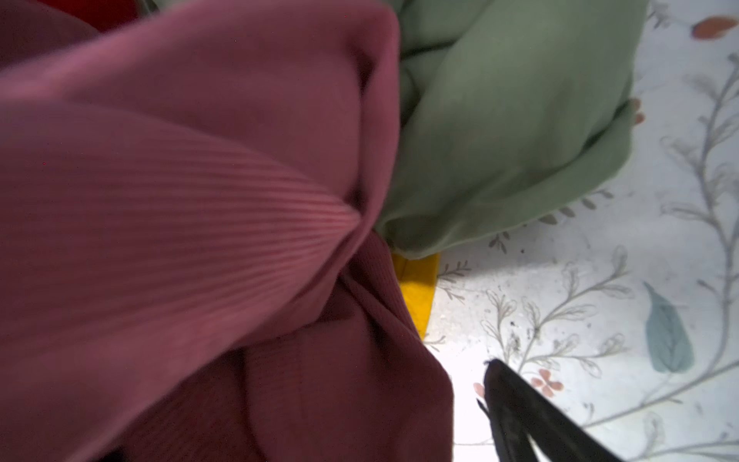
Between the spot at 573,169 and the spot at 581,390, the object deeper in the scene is the spot at 581,390.
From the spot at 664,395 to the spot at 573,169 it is 10 centimeters.
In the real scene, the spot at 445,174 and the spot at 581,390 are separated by 12 centimeters, point to point.
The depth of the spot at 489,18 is 10 centimeters.
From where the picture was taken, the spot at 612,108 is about 10 centimeters away.
